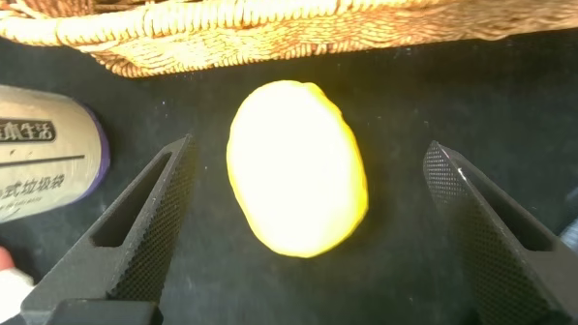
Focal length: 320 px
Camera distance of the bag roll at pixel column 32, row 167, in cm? 13.0
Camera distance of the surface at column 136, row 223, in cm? 8.6
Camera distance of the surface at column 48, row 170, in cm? 13.9
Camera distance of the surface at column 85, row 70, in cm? 17.5
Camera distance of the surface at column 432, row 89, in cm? 16.6
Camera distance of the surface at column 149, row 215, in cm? 8.8
